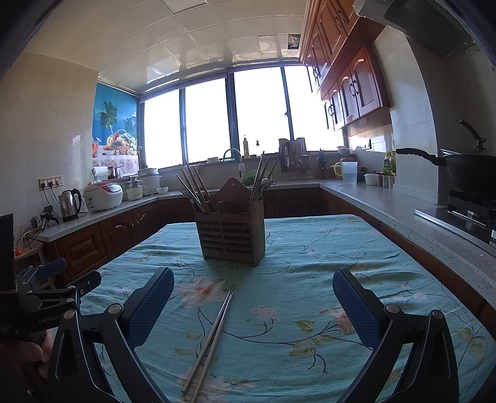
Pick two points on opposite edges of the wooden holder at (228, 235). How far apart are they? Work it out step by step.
Actual size: about 18.2 cm
Edge pixels: (227, 181), (231, 259)
Size in the image = sqrt((231 - 227)^2 + (259 - 181)^2) = 78 px
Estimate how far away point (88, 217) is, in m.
0.93
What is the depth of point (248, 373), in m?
0.15
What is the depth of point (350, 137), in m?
1.80
